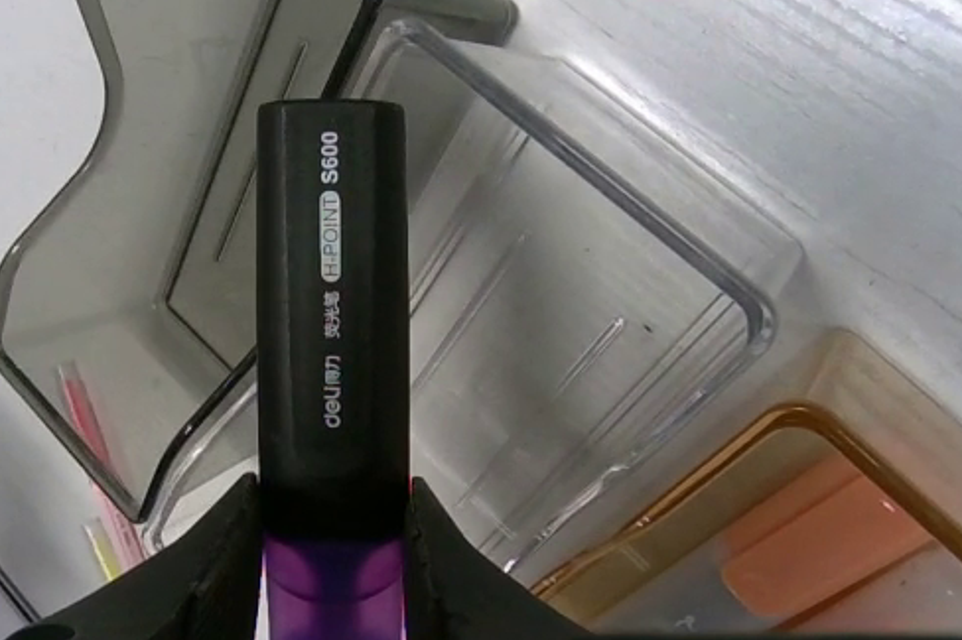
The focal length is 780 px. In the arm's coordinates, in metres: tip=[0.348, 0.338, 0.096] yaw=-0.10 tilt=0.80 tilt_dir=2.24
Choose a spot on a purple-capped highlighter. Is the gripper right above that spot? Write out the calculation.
Purple-capped highlighter: at (328, 320)
Where the gripper would land: (514, 389)
Gap right in the picture ≈ 0.004 m
Gap up in the picture ≈ 0.037 m
Picture right, in the arm's axes = (cos(yaw), sin(yaw)) = (cos(-0.10), sin(-0.10)) = (0.995, -0.100)
Picture up, in the arm's axes = (-sin(yaw), cos(yaw)) = (0.100, 0.995)
Move = gap right × picture right + gap up × picture up = 0.004 × (0.995, -0.100) + 0.037 × (0.100, 0.995) = (0.008, 0.036) m
New position = tip + move = (0.348, 0.338) + (0.008, 0.036) = (0.356, 0.374) m
Length of the move = √(0.008² + 0.036²) = 0.037 m
Lined up (within 0.02 m)? 0.037 ≥ 0.02, so no
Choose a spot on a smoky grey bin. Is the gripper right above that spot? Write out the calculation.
Smoky grey bin: at (135, 256)
Where the gripper would land: (514, 389)
Gap right in the picture ≈ -0.134 m
Gap up in the picture ≈ 0.025 m
Picture right, in the arm's axes = (cos(yaw), sin(yaw)) = (cos(-0.10), sin(-0.10)) = (0.995, -0.100)
Picture up, in the arm's axes = (-sin(yaw), cos(yaw)) = (0.100, 0.995)
Move = gap right × picture right + gap up × picture up = -0.134 × (0.995, -0.100) + 0.025 × (0.100, 0.995) = (-0.131, 0.038) m
New position = tip + move = (0.348, 0.338) + (-0.131, 0.038) = (0.217, 0.376) m
Length of the move = √((-0.131)² + 0.038²) = 0.136 m
Lined up (within 0.02 m)? 0.136 ≥ 0.02, so no
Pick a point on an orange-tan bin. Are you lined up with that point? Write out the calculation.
Orange-tan bin: at (844, 418)
Where the gripper would land: (514, 389)
Gap right in the picture ≈ 0.079 m
Gap up in the picture ≈ 0.028 m, ignoring height (the point only appears below the landing spot because of the viewpoint)
Picture right, in the arm's axes = (cos(yaw), sin(yaw)) = (cos(-0.10), sin(-0.10)) = (0.995, -0.100)
Picture up, in the arm's axes = (-sin(yaw), cos(yaw)) = (0.100, 0.995)
Move = gap right × picture right + gap up × picture up = 0.079 × (0.995, -0.100) + 0.028 × (0.100, 0.995) = (0.081, 0.020) m
New position = tip + move = (0.348, 0.338) + (0.081, 0.020) = (0.429, 0.358) m
Length of the move = √(0.081² + 0.020²) = 0.083 m
Lined up (within 0.02 m)? 0.083 ≥ 0.02, so no
